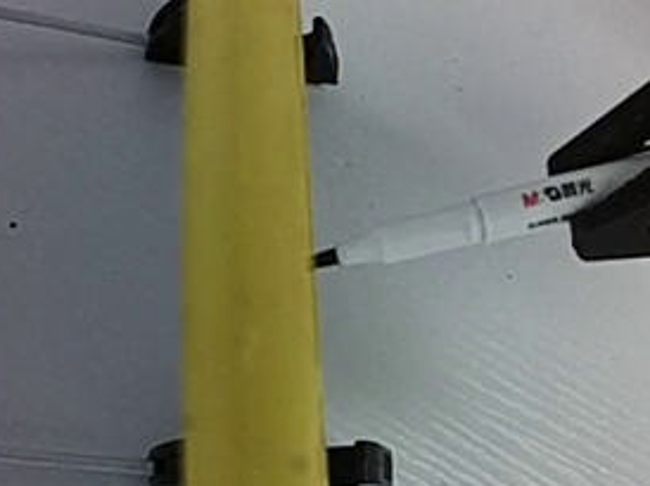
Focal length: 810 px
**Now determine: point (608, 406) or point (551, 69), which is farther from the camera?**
point (551, 69)

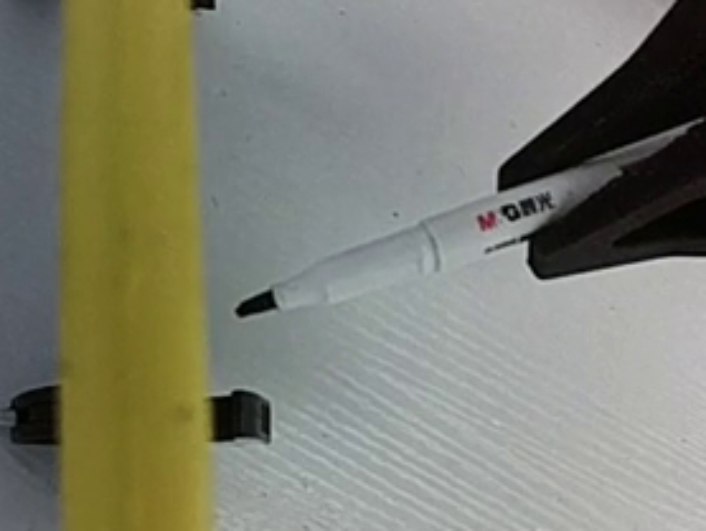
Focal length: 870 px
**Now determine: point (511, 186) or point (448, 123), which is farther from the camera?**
point (448, 123)

